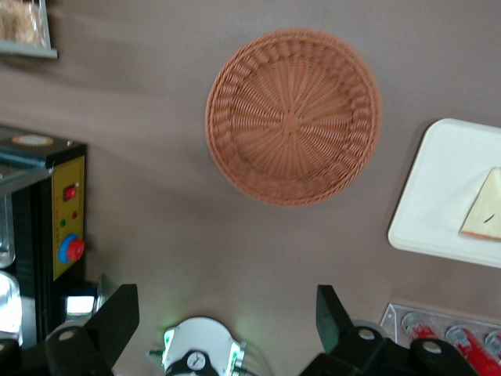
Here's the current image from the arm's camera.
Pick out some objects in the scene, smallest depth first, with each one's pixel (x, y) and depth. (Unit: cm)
1. black yellow machine: [42, 186]; 49.4 cm
2. white plastic tray: [37, 49]; 49.6 cm
3. brown wicker basket: [293, 117]; 54.5 cm
4. white plastic tray: [454, 159]; 56.3 cm
5. red soda can: [462, 338]; 65.2 cm
6. red soda can: [416, 324]; 65.3 cm

